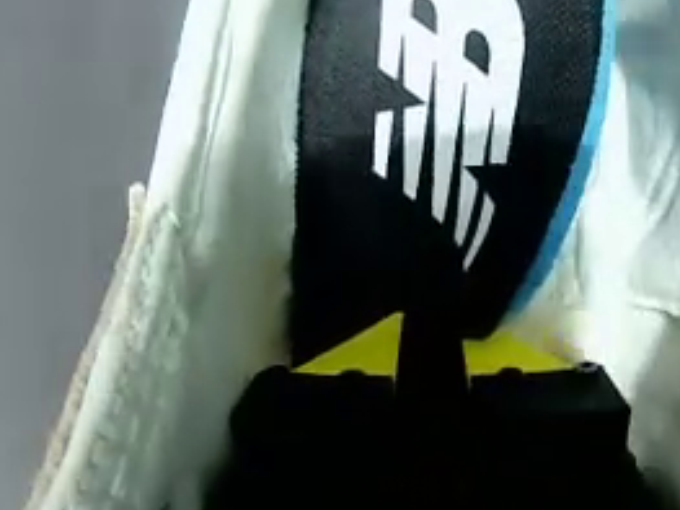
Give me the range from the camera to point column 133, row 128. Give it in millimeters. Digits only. 165
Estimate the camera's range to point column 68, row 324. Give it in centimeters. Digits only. 17.1
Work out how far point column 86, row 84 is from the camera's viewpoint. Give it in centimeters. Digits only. 17.1
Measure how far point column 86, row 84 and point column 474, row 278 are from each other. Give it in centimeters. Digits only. 14.7
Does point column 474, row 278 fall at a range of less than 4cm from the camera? no
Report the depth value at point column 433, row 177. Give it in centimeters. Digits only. 9.8
